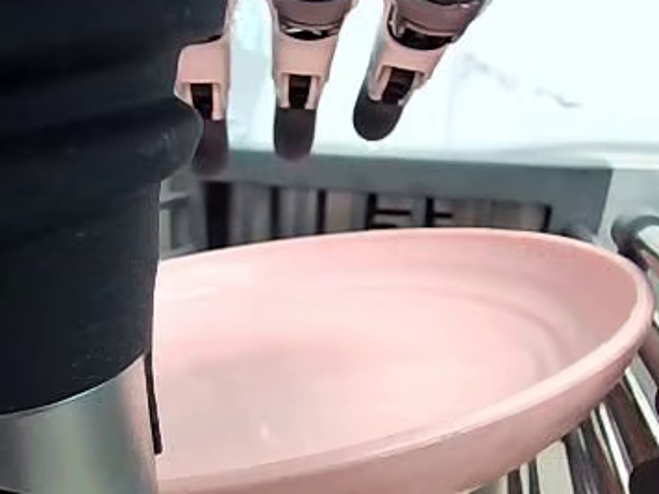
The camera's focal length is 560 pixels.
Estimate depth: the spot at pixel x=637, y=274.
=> approximately 0.162m
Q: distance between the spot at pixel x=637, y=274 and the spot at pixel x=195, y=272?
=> approximately 0.188m
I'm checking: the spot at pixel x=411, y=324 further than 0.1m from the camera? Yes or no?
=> yes
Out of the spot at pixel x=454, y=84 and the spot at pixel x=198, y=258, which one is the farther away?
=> the spot at pixel x=454, y=84
